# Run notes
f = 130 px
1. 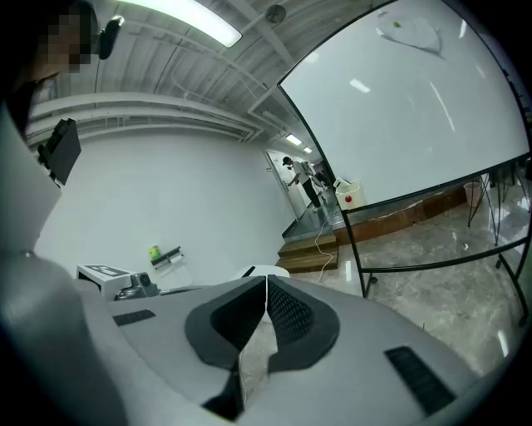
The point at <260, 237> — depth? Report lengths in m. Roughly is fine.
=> 1.9 meters
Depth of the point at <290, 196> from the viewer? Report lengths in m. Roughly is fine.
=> 3.2 meters
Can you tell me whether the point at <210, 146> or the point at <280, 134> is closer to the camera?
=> the point at <210, 146>
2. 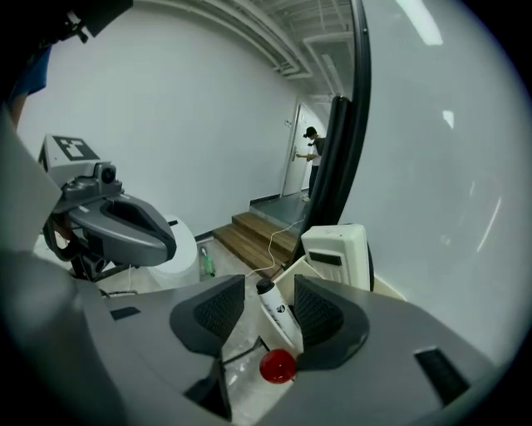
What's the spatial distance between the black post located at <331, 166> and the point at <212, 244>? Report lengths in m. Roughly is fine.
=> 1.6 meters
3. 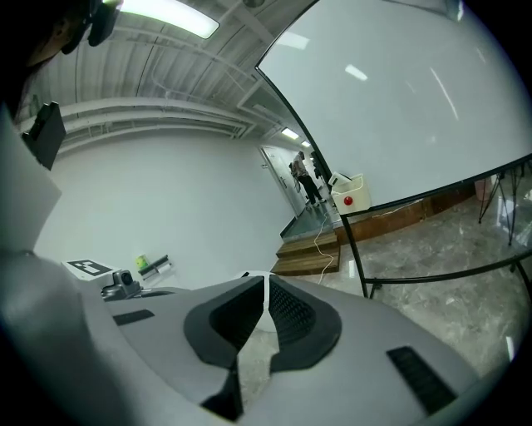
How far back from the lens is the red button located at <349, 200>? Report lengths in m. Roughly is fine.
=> 0.4 meters
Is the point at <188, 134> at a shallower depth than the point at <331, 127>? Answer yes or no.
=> no
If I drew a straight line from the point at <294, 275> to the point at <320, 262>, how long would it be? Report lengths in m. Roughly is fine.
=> 0.4 meters
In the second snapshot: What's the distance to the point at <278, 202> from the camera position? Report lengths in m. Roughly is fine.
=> 2.4 meters
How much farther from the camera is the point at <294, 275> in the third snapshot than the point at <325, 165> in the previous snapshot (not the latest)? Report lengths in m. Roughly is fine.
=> 1.4 meters
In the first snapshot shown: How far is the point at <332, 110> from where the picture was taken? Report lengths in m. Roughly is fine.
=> 0.5 meters
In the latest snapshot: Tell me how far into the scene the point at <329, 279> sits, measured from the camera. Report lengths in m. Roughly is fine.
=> 1.2 meters
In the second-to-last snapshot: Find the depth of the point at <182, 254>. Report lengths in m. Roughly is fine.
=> 0.7 meters
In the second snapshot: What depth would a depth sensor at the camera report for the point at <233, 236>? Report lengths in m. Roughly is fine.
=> 1.6 meters
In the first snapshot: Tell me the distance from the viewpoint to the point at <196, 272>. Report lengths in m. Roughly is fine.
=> 1.1 meters
